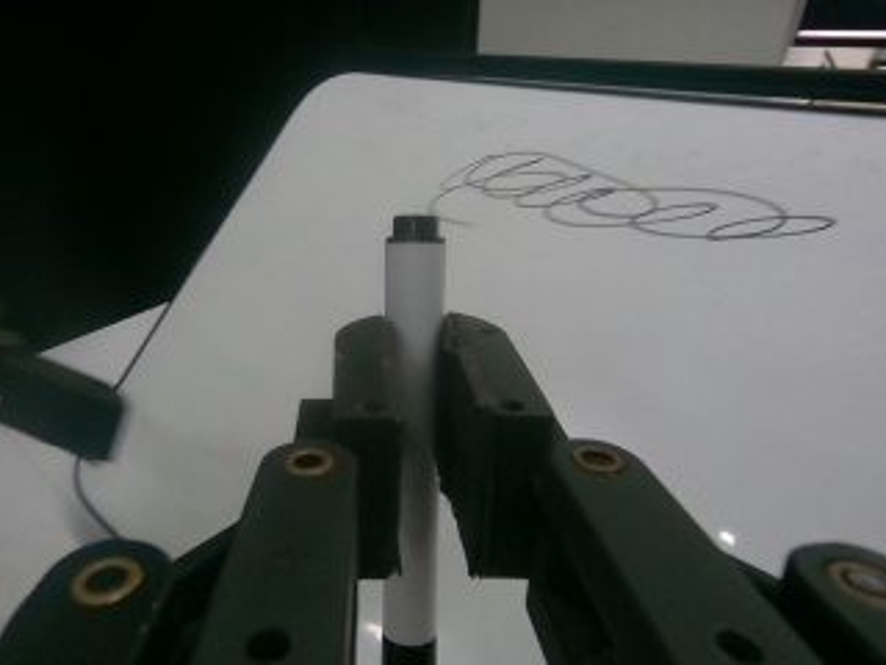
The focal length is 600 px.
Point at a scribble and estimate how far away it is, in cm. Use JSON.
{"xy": [638, 209], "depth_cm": 24.2}
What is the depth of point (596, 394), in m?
0.218
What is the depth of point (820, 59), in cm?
140.4
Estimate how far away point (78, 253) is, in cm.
59.7
